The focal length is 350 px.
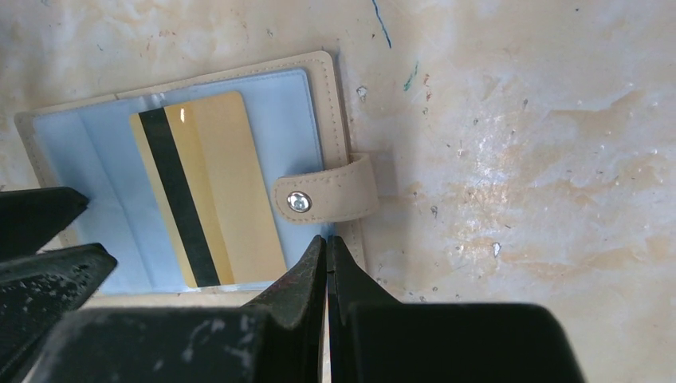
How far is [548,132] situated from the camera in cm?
12.7

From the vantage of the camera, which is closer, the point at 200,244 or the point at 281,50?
the point at 281,50

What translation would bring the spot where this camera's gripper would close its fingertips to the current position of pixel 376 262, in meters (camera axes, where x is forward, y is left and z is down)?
(0.007, -0.021, 0.011)

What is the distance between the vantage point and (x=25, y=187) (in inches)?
7.33

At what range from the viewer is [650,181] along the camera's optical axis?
0.124 m

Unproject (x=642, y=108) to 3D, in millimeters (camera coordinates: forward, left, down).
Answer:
(118, -106, -30)

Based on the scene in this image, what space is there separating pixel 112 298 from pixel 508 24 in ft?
0.754

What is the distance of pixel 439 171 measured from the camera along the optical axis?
0.456ft

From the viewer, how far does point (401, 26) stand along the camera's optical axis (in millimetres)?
127

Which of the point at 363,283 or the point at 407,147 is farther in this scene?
the point at 407,147

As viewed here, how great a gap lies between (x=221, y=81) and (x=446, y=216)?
10.8cm

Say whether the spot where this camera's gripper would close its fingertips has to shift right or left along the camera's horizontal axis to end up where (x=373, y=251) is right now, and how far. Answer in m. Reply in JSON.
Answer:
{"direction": "right", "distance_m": 0.020}

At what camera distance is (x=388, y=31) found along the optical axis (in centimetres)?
12.8

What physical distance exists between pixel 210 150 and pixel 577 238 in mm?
155

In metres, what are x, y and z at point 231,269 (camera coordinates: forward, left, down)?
(0.164, 0.051, 0.036)

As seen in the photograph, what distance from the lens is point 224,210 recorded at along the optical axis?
0.508ft

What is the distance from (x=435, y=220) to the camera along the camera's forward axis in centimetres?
14.5

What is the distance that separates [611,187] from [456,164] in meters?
0.057

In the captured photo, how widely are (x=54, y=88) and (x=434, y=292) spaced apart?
0.205 metres

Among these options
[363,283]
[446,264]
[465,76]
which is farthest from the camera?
[446,264]

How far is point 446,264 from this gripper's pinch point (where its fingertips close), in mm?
52

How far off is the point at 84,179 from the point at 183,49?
8.2 cm

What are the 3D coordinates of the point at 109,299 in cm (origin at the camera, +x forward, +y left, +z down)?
(19.0, 12.8, 5.9)

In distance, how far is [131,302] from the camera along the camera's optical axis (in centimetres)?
18.9

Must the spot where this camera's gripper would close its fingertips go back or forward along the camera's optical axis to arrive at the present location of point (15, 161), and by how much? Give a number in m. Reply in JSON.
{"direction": "forward", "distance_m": 0.034}

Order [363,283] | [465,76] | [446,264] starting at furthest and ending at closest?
[446,264], [465,76], [363,283]

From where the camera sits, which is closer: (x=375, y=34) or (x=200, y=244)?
(x=375, y=34)
